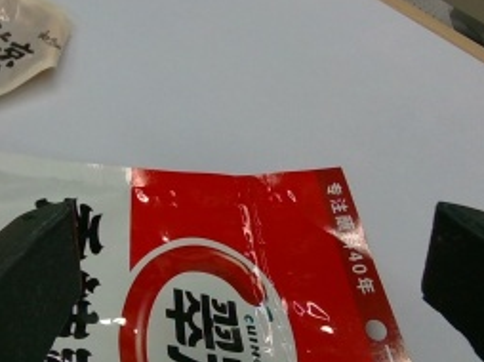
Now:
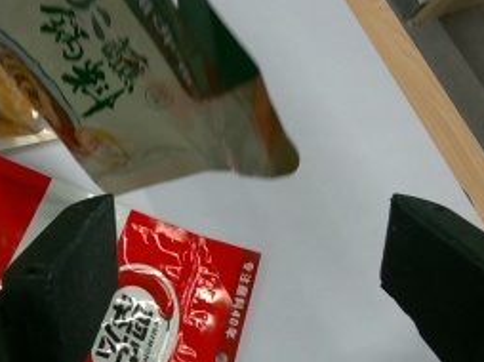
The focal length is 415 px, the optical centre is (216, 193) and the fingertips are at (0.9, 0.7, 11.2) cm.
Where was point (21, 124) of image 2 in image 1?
out of view
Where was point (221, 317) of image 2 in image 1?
[338, 268]
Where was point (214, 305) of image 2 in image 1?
[318, 256]
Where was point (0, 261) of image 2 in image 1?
out of view
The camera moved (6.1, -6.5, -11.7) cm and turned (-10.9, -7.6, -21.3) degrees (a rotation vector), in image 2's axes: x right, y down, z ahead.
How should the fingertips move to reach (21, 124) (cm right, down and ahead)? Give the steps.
In image 1: out of view, so can't triangulate
Estimated depth ≈ 28.6 cm
Right of the camera = (x − centre x) × depth / focal length = (21 − 216) × 28.6 / 415 = -13.4 cm
Down from the camera = (y − centre y) × depth / focal length = (124 − 193) × 28.6 / 415 = -4.8 cm
From the fingertips = (right, down, depth) − fingertips = (-13.4, -4.8, 28.6) − (0.9, 0.7, 11.2) = (-14.3, -5.5, 17.4) cm
Would the fingertips close on that exact spot? no
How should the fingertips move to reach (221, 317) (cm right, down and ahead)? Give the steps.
In image 1: (338, 268)
Lens distortion: small
Corrected for the turn = (338, 268) rotated by (10.9, 7.6, 21.3) degrees = (373, 241)
Parallax in x = 373 − 221 = 152 px
Pixels from centre = 373 − 216 = 157 px
Depth = (focal length × move right − pixels from centre × move ahead) / parallax = (415 × 6.1 − 157 × (-11.7)) / 152 = (2531.5 − (-1836.9)) / 152 = 4368.4 / 152 = 28.7 cm
Right of the camera = (x − centre x) × depth / focal length = (221 − 216) × 28.7 / 415 = 0.3 cm
Down from the camera = (y − centre y) × depth / focal length = (317 − 193) × 28.7 / 415 = 8.6 cm
From the fingertips = (right, down, depth) − fingertips = (0.3, 8.6, 28.7) − (0.9, 0.7, 11.2) = (-0.6, 7.9, 17.5) cm
Would the fingertips close on that exact spot? no
